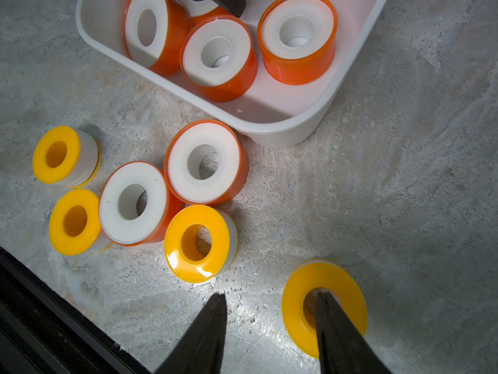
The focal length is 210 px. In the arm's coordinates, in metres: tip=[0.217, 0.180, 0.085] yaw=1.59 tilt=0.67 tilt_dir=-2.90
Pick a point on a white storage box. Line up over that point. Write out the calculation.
White storage box: pixel (277, 113)
Where the gripper would land: (283, 269)
Gap right in the image ≈ -0.004 m
Gap up in the image ≈ 0.131 m
Image right, in the arm's axes = (cos(yaw), sin(yaw)) = (cos(1.59), sin(1.59)) = (-0.019, 1.000)
Image up, in the arm's axes = (-sin(yaw), cos(yaw)) = (-1.000, -0.019)
Move = gap right × image right + gap up × image up = -0.004 × (-0.019, 1.000) + 0.131 × (-1.000, -0.019) = (-0.131, -0.006) m
New position = tip + move = (0.217, 0.180) + (-0.131, -0.006) = (0.086, 0.174) m
Length of the move = √((-0.131)² + (-0.006)²) = 0.131 m
Lined up to begin with (within 0.02 m)? 0.131 ≥ 0.02, so no
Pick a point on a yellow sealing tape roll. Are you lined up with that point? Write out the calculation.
Yellow sealing tape roll: pixel (76, 234)
Where the gripper would land: (283, 269)
Gap right in the image ≈ -0.198 m
Gap up in the image ≈ 0.024 m
Image right, in the arm's axes = (cos(yaw), sin(yaw)) = (cos(1.59), sin(1.59)) = (-0.019, 1.000)
Image up, in the arm's axes = (-sin(yaw), cos(yaw)) = (-1.000, -0.019)
Move = gap right × image right + gap up × image up = -0.198 × (-0.019, 1.000) + 0.024 × (-1.000, -0.019) = (-0.020, -0.198) m
New position = tip + move = (0.217, 0.180) + (-0.020, -0.198) = (0.197, -0.018) m
Length of the move = √((-0.020)² + (-0.198)²) = 0.199 m
Lined up (within 0.02 m)? 0.199 ≥ 0.02, so no
